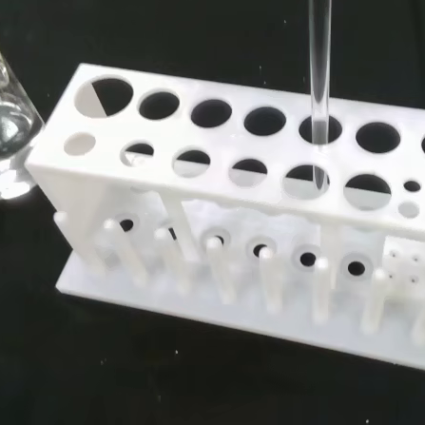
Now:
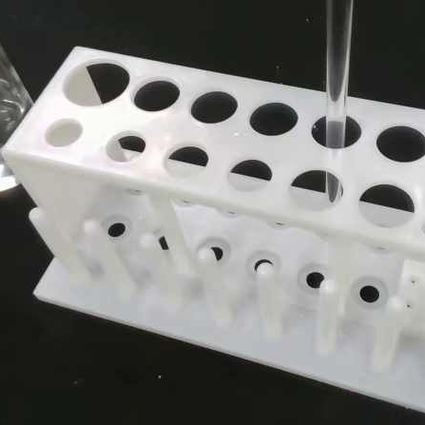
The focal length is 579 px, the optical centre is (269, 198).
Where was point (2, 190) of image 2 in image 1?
[16, 196]
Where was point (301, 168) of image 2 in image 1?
[292, 164]
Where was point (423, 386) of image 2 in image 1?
[407, 344]
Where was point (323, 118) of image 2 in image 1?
[309, 118]
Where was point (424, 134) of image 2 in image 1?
[396, 128]
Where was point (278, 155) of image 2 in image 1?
[271, 153]
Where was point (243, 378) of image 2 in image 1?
[251, 349]
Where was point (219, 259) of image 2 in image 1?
[223, 246]
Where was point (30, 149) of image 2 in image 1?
[52, 161]
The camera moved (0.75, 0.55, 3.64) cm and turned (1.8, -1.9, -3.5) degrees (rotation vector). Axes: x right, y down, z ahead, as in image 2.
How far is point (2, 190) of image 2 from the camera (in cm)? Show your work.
Same point in image 1: (16, 196)
Lens distortion: small
Without the rotation = (16, 196) rotated by (-1.8, 1.9, 3.5) degrees = (39, 199)
Shift in x = 39 - 2 = 37 px
Pixels from centre = 39 - 269 = -230 px
Depth = (focal length * move right - pixels from centre * move ahead) / shift = (579 * 0.75 - (-230) * 3.64) / 37 = (434.25 - (-837.2)) / 37 = 1271.45 / 37 = 34.4 cm
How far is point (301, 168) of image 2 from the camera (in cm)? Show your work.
Same point in image 1: (292, 164)
Lens distortion: small
Without the rotation = (292, 164) rotated by (-1.8, 1.9, 3.5) degrees = (313, 184)
Shift in y = 184 - 168 = 16 px
Pixels from centre = 184 - 198 = -14 px
Depth = (focal length * move down - pixels from centre * move ahead) / shift = (579 * 0.55 - (-14) * 3.64) / 16 = (318.45 - (-50.96)) / 16 = 369.41 / 16 = 23.1 cm
